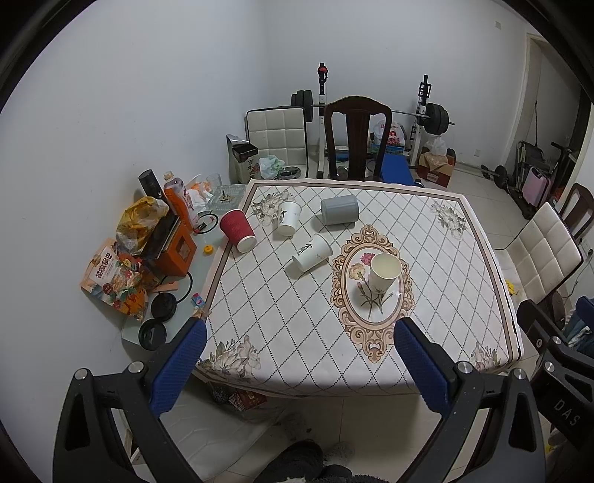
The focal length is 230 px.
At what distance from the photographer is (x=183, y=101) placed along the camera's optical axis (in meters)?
0.688

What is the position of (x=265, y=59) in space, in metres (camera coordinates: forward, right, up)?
(1.454, -0.291, 1.684)

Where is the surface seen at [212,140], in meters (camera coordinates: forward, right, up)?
(0.986, -0.429, 0.556)

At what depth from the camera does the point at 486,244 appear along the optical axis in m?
0.600

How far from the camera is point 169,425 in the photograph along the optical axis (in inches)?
16.80

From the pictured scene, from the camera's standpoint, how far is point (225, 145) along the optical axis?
3.694ft

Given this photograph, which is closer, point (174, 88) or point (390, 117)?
point (174, 88)

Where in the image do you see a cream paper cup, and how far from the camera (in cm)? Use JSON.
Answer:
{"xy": [384, 273], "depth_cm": 47.4}

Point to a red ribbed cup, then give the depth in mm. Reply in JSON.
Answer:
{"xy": [238, 231], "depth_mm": 616}

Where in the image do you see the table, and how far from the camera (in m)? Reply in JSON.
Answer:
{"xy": [278, 316], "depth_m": 0.519}

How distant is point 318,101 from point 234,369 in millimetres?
2275

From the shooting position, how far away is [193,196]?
76.2 cm

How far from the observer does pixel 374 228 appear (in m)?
0.676

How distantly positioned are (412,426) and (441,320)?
0.817 m

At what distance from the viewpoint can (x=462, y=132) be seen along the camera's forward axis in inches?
74.09

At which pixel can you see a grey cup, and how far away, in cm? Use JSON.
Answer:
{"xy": [340, 210], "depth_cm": 64.1}

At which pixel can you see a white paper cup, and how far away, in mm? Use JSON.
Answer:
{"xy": [311, 253], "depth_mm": 563}

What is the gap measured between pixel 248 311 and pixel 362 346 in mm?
278

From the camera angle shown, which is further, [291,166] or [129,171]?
[291,166]

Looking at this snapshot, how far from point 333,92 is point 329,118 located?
1.041 m

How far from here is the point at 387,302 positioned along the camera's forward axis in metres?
0.518

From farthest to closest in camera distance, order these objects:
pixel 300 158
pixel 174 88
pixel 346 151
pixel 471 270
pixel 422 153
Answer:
pixel 346 151 > pixel 422 153 > pixel 300 158 > pixel 174 88 > pixel 471 270
